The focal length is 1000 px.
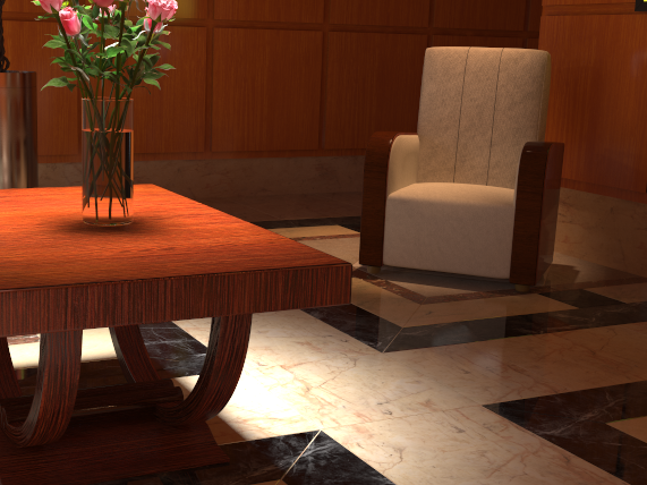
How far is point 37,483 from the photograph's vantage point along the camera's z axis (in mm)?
2125

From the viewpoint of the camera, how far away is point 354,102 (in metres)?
6.62

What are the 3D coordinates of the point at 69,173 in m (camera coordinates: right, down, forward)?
(-1.49, -0.40, 5.81)

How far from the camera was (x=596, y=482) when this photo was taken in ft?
7.67

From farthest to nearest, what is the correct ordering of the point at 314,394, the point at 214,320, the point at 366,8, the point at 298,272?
1. the point at 366,8
2. the point at 314,394
3. the point at 214,320
4. the point at 298,272

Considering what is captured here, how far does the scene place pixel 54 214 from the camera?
239cm

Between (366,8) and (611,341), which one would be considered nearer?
(611,341)

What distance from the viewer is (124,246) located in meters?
2.06

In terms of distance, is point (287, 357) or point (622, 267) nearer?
point (287, 357)

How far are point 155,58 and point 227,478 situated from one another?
95cm

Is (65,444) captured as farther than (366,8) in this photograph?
No

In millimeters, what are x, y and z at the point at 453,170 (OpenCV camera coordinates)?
(572, -318, 4500)

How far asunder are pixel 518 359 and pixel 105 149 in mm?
1598

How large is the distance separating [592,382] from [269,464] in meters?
1.17

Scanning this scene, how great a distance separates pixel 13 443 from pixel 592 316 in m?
2.33

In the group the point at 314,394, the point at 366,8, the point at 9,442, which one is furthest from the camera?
the point at 366,8

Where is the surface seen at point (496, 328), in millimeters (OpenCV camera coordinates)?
(604, 300, 3583)

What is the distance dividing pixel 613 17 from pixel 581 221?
939 millimetres

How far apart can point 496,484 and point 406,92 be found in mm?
4772

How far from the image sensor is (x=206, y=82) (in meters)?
6.11

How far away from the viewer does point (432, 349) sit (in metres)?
3.29

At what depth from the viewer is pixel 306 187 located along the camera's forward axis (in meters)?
6.61

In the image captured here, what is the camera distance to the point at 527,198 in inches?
159
